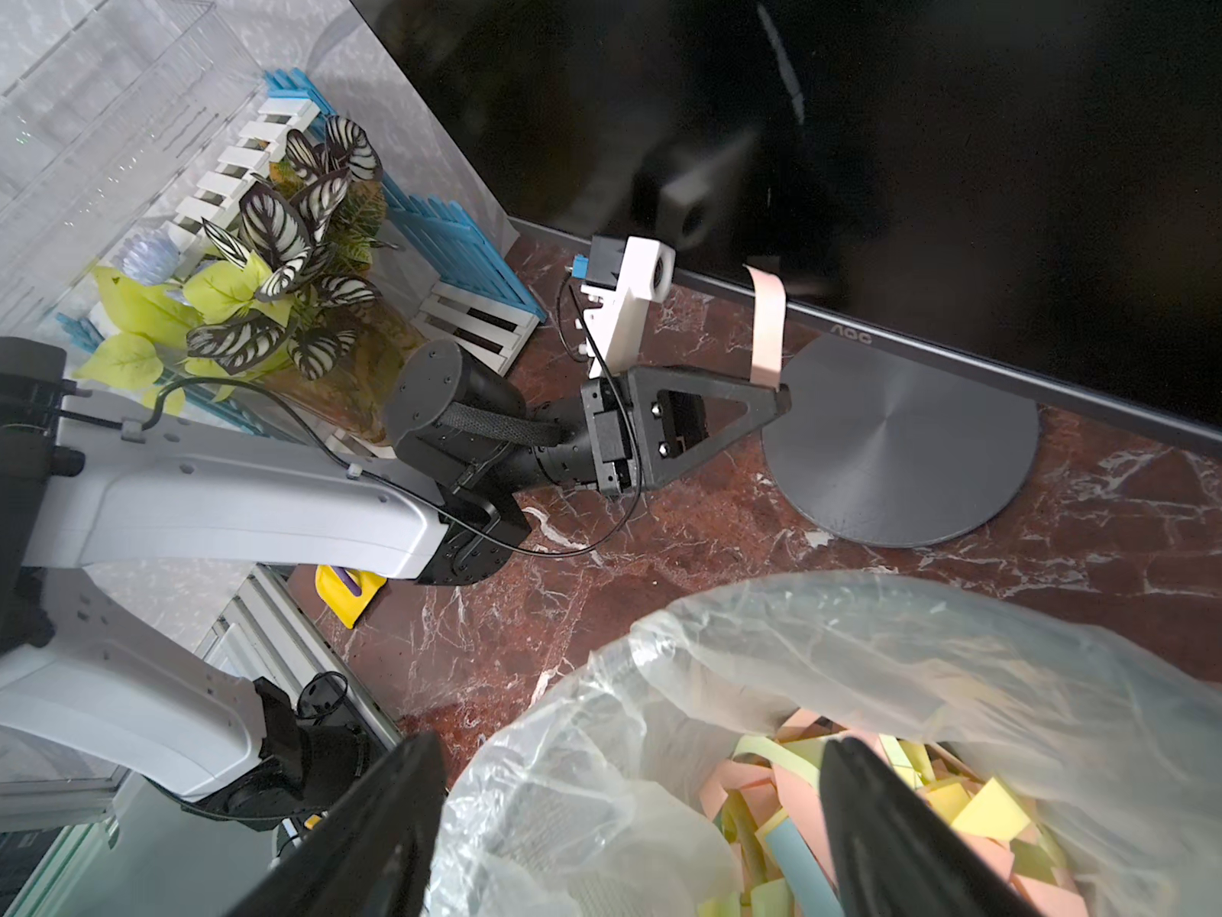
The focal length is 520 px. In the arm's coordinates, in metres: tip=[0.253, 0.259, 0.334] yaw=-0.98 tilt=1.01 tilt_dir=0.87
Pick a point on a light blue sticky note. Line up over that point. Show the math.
Light blue sticky note: at (809, 870)
Where the gripper would land: (819, 757)
Gap right in the image ≈ -0.006 m
Gap up in the image ≈ -0.050 m
Image right, in the arm's axes = (cos(yaw), sin(yaw)) = (cos(-0.98), sin(-0.98)) = (0.557, -0.830)
Image up, in the arm's axes = (-sin(yaw), cos(yaw)) = (0.830, 0.557)
Move = gap right * image right + gap up * image up = -0.006 * (0.557, -0.830) + (-0.050) * (0.830, 0.557) = (-0.045, -0.023) m
New position = tip + move = (0.253, 0.259) + (-0.045, -0.023) = (0.208, 0.236) m
Length of the move = sqrt((-0.045)^2 + (-0.023)^2) = 0.051 m
Lined up already (within 0.02 m)? 0.051 >= 0.02, so no
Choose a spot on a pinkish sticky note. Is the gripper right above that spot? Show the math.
Pinkish sticky note: at (799, 797)
Where the gripper would land: (819, 757)
Gap right in the image ≈ -0.006 m
Gap up in the image ≈ -0.019 m
Image right, in the arm's axes = (cos(yaw), sin(yaw)) = (cos(-0.98), sin(-0.98)) = (0.557, -0.830)
Image up, in the arm's axes = (-sin(yaw), cos(yaw)) = (0.830, 0.557)
Move = gap right * image right + gap up * image up = -0.006 * (0.557, -0.830) + (-0.019) * (0.830, 0.557) = (-0.019, -0.006) m
New position = tip + move = (0.253, 0.259) + (-0.019, -0.006) = (0.234, 0.253) m
Length of the move = sqrt((-0.019)^2 + (-0.006)^2) = 0.01992 m
Lined up (within 0.02 m)? 0.01992 < 0.02, so yes
